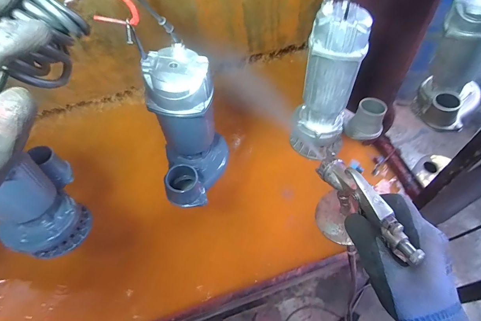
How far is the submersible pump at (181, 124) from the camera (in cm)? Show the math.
Opposite edges: (168, 47), (205, 204)
Physical size ≈ 36.3 cm
Size in the image = √((205 - 168)² + (204 - 47)²) = 161 px
Focal length ≈ 280 px
Depth = focal length × physical size / size in the image = 280 × 36.3 / 161 = 63.1 cm
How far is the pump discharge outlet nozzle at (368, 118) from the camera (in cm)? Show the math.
Opposite edges: (344, 126), (383, 125)
Physical size ≈ 10.7 cm
Size in the image = √((383 - 344)² + (126 - 125)²) = 39 px
Depth = focal length × physical size / size in the image = 280 × 10.7 / 39 = 76.8 cm
